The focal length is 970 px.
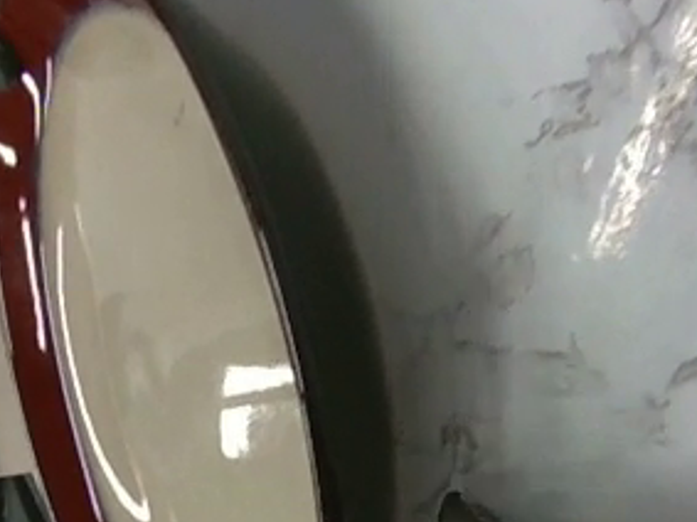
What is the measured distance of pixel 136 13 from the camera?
0.206 meters

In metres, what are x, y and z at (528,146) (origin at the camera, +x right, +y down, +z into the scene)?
(0.023, -0.014, 0.130)

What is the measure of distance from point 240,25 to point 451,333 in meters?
0.081

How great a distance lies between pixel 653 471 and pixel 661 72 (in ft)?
0.149

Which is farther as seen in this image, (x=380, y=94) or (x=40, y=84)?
(x=40, y=84)

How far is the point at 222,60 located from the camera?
0.199m

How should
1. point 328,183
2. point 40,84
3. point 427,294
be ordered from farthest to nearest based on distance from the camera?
point 40,84 > point 328,183 > point 427,294

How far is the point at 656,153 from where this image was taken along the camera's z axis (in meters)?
0.113

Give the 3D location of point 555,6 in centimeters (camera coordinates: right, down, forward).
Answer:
(2.4, -3.0, 12.3)

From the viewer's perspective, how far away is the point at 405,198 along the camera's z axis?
154 mm

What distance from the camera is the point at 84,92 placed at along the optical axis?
0.241 metres

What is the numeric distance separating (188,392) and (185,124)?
0.065 meters

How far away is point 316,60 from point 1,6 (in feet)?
0.368

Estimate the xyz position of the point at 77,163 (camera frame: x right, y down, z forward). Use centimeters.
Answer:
(-7.3, -2.6, 25.7)

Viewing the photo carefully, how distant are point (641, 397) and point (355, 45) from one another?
7.4cm

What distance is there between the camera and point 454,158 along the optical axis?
14.3 cm

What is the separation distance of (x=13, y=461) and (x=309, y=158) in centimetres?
28.7

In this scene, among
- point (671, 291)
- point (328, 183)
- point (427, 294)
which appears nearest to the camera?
point (671, 291)

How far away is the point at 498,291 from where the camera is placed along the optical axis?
0.452ft

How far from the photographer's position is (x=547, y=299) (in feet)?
0.426

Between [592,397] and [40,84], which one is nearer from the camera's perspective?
[592,397]

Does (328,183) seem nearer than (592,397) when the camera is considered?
No

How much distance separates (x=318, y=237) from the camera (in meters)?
0.170
